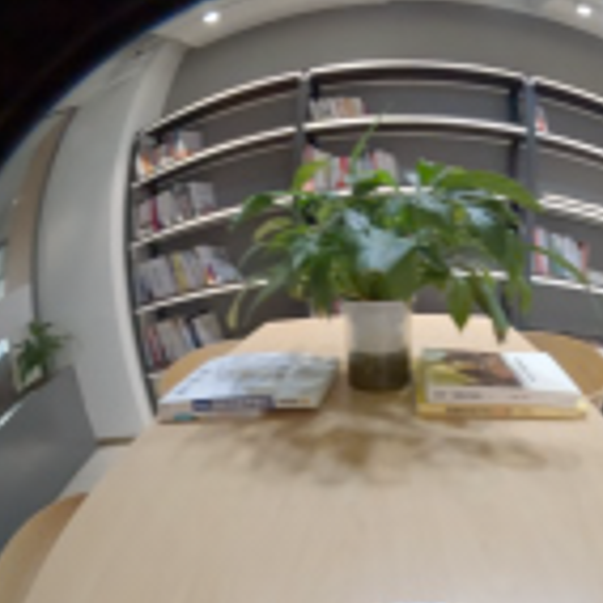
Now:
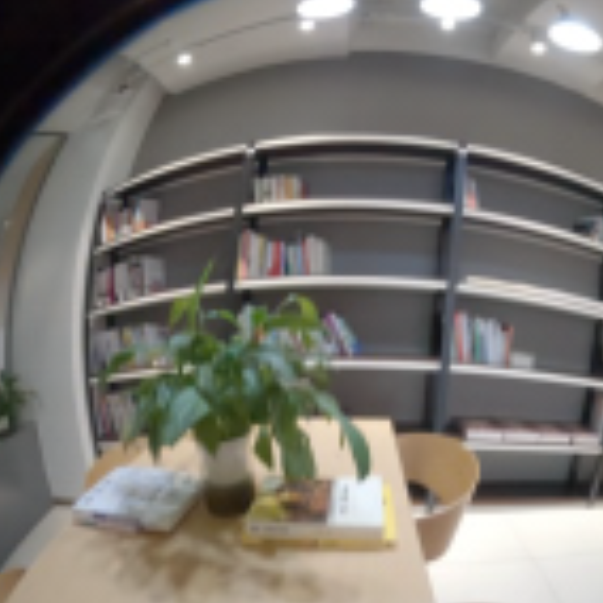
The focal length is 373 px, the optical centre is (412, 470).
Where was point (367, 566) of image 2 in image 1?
[571, 434]
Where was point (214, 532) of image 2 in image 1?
[375, 407]
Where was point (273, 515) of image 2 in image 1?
[459, 380]
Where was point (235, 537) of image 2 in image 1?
[408, 409]
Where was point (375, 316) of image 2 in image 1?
hidden
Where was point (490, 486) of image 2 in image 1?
hidden
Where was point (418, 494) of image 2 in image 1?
hidden
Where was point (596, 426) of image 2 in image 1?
out of view
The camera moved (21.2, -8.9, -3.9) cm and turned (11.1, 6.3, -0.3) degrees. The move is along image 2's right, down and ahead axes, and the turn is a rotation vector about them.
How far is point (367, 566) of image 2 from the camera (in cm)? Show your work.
Match in image 1: (571, 434)
Lens distortion: too large to triangulate
Depth by eye ~ 49.4 cm
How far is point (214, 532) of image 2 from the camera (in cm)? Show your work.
Match in image 1: (375, 407)
Lens distortion: too large to triangulate
Depth by eye ~ 52.2 cm
